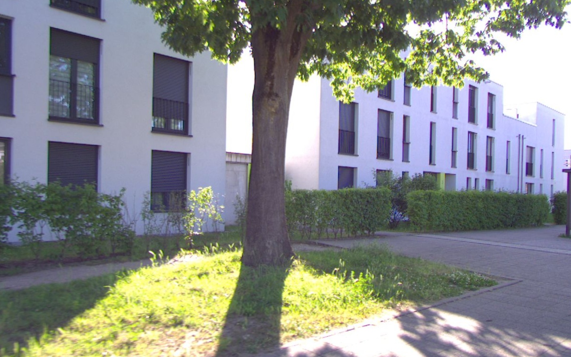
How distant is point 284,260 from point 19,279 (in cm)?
384

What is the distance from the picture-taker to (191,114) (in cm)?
1503

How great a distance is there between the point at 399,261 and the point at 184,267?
12.6 feet

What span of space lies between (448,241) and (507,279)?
4.91 metres

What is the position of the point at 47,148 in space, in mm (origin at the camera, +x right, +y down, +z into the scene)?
(-6177, -752, 11941)

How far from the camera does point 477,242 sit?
12475 millimetres

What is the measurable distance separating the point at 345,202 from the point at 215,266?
6.55 metres

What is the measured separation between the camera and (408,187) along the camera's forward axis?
17882mm

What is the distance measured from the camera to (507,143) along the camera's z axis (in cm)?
3455

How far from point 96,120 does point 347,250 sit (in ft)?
26.6

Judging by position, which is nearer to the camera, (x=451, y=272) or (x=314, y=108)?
(x=451, y=272)

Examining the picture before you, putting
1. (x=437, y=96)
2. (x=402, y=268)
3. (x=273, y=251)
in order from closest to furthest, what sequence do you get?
1. (x=273, y=251)
2. (x=402, y=268)
3. (x=437, y=96)

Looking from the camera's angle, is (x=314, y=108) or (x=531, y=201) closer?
(x=314, y=108)

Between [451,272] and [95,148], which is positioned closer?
[451,272]

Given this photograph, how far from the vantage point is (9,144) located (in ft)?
37.1

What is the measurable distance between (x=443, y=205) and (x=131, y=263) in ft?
38.8

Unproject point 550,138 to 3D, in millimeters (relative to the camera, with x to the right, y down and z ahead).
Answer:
(22846, -3276, 41804)

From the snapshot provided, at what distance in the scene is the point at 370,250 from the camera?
30.2 feet

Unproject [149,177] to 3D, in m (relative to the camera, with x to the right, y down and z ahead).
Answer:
(-4.09, -0.02, 13.91)

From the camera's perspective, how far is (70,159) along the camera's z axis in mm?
12410

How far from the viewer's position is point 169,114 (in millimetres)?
14637

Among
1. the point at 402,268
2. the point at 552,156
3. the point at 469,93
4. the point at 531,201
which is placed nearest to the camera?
the point at 402,268

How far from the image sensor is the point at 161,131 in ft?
46.6
